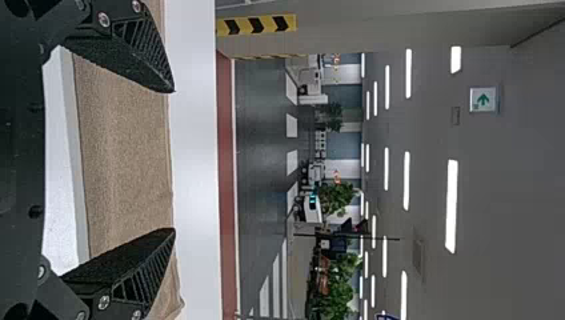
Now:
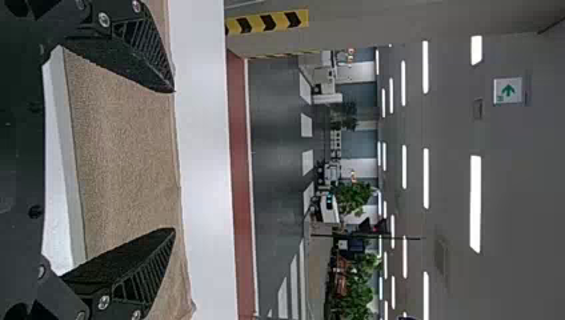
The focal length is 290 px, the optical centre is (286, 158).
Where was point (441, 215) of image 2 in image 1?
[420, 216]
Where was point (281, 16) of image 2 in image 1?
[269, 20]
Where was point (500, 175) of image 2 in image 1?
[475, 179]
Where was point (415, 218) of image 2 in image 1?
[395, 218]
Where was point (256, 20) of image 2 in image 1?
[244, 23]
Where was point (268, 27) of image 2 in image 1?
[256, 30]
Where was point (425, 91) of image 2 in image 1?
[408, 96]
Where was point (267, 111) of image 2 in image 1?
[253, 111]
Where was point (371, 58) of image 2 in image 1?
[356, 60]
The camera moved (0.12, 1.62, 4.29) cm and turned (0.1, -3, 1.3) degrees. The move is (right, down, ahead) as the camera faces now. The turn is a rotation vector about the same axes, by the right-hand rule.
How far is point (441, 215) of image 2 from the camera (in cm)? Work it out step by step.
In image 1: (420, 216)
Lens distortion: small
Corrected for the turn = (420, 216) rotated by (-0.1, 3, -1.3) degrees = (440, 215)
Disparity in x = 440 - 441 = -1 px, too small to triangulate
Depth by eye ≈ 518.9 cm
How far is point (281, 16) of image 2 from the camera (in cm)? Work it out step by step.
In image 1: (269, 20)
Lens distortion: small
Corrected for the turn = (269, 20) rotated by (-0.1, 3, -1.3) degrees = (281, 21)
Disparity in y = 21 - 16 = 5 px, too small to triangulate
Depth by eye ≈ 213.6 cm
